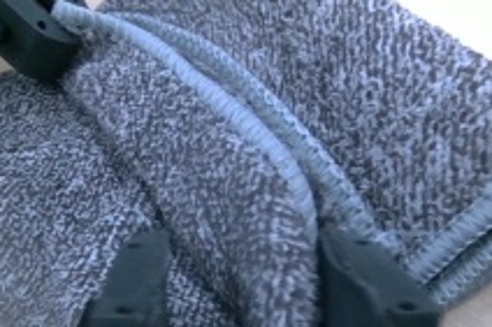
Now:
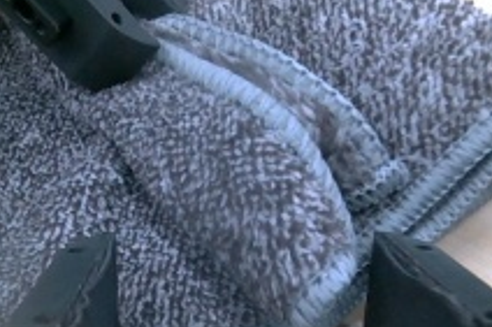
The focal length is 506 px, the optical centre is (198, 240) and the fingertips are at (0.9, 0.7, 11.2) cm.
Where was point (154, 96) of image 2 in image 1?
[186, 142]
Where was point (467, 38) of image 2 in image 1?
[481, 106]
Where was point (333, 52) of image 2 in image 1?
[349, 111]
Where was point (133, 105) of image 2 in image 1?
[168, 152]
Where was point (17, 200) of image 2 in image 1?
[61, 244]
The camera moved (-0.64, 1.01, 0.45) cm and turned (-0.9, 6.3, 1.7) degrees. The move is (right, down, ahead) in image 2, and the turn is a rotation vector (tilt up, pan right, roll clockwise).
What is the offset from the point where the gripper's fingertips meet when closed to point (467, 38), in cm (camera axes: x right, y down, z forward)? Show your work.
Match in image 1: (481, 106)
Lens distortion: small
Without the rotation = (481, 106) rotated by (0.9, -6.3, -1.7) degrees = (409, 98)
Shift in y = 98 - 38 = 60 px
Pixels from centre = 98 - 240 = -142 px
Depth = (focal length · move down - pixels from centre · move ahead) / shift = (506 · 1.01 - (-142) · 0.45) / 60 = (511.06 - (-63.9)) / 60 = 574.96 / 60 = 9.6 cm
Right of the camera = (x - centre x) · depth / focal length = (467 - 198) · 9.6 / 506 = 5.1 cm
Down from the camera = (y - centre y) · depth / focal length = (38 - 240) · 9.6 / 506 = -3.8 cm
From the fingertips = (right, down, depth) - fingertips = (5.1, -3.8, 9.6) - (0.9, 0.7, 11.2) = (4.2, -4.5, -1.6) cm
Would closing now pinch that exact spot? no
